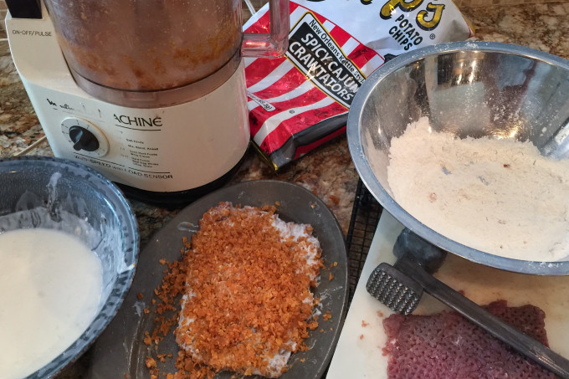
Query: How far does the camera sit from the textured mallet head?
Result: Maybe 71.0 centimeters.
